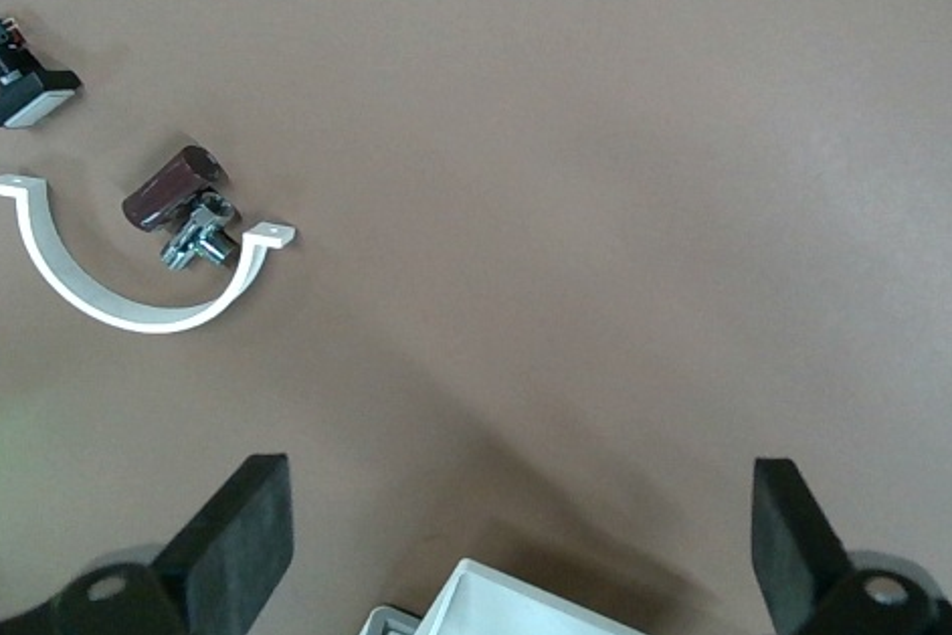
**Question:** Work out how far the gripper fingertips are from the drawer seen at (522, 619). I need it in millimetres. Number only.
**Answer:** 402

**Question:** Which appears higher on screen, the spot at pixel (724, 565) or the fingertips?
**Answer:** the fingertips

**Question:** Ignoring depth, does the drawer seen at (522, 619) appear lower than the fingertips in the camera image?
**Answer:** yes

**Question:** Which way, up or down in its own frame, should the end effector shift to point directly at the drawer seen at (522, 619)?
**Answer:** down

